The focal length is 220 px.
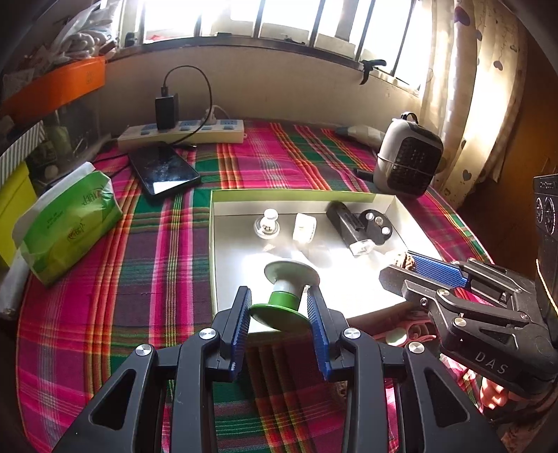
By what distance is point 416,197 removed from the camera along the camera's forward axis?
0.34 metres

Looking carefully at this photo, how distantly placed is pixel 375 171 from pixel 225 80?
0.40 meters

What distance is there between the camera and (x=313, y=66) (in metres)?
0.43

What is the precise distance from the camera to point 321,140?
0.47m

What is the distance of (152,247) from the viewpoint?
19.1cm

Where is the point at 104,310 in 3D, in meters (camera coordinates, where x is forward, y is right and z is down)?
(0.133, -0.153, 0.071)

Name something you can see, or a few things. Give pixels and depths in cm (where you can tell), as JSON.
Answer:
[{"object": "shallow white box", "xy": [313, 196], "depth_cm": 24.5}, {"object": "phone", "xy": [163, 171], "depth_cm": 26.9}, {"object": "plaid cloth", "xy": [156, 265], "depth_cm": 17.8}, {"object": "power strip", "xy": [180, 134], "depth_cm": 34.1}, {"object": "small heater", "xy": [407, 162], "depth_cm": 29.5}, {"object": "green tissue pack", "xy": [68, 223]}]

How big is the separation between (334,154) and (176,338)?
42.1 cm

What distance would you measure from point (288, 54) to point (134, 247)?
20.58 inches

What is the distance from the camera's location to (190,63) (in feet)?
1.20

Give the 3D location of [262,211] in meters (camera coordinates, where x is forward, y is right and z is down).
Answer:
(0.241, -0.019, -0.017)

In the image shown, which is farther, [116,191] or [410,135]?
[410,135]

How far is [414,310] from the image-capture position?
168mm

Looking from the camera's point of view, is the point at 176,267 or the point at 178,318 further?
the point at 176,267

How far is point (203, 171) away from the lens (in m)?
0.29

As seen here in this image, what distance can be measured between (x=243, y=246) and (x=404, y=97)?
0.70 meters

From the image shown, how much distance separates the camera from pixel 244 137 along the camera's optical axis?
0.41 m

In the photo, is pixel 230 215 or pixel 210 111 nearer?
pixel 230 215
